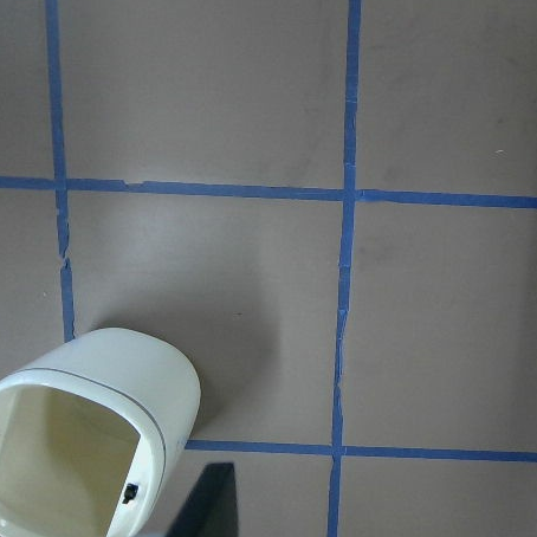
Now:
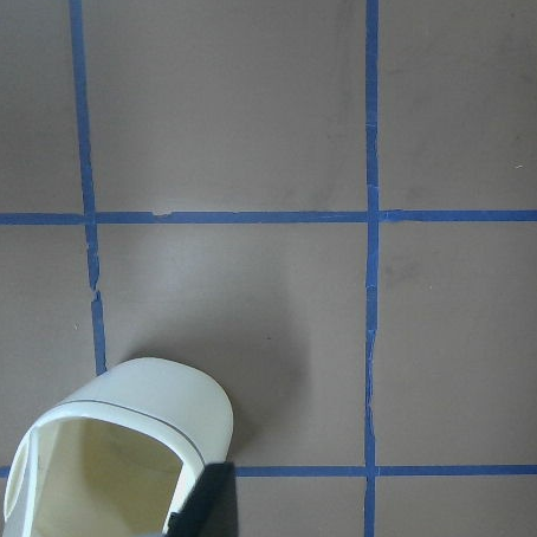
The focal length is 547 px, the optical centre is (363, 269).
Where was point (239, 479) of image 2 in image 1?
[207, 456]
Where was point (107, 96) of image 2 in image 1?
[80, 59]
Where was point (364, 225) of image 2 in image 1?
[340, 204]
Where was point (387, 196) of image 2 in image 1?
[364, 176]
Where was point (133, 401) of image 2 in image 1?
[92, 371]
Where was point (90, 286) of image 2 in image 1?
[59, 253]
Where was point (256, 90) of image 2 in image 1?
[233, 59]
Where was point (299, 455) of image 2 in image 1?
[266, 432]
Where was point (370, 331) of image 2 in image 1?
[342, 311]
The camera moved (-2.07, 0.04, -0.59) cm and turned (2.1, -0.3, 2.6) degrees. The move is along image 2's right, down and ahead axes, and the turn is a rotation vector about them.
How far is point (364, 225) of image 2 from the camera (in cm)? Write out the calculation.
Match in image 1: (340, 204)
Lens distortion: small
Corrected for the turn = (340, 204) rotated by (-2.1, 0.3, -2.6) degrees = (340, 225)
Parallax in x = 340 - 364 = -24 px
Pixels from centre = 340 - 363 = -23 px
Depth = (focal length · move right - pixels from centre · move ahead) / parallax = (547 · (-2.07) - (-23) · (-0.59)) / (-24) = (-1132.29 - 13.57) / (-24) = -1145.86 / (-24) = 47.7 cm
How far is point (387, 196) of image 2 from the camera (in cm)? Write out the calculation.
Match in image 1: (364, 176)
Lens distortion: small
Corrected for the turn = (364, 176) rotated by (-2.1, 0.3, -2.6) degrees = (363, 196)
Parallax in x = 363 - 387 = -24 px
Pixels from centre = 363 - 363 = 0 px
Depth = (focal length · move right - pixels from centre · move ahead) / parallax = (547 · (-2.07) - 0 · (-0.59)) / (-24) = (-1132.29 - 0) / (-24) = -1132.29 / (-24) = 47.2 cm
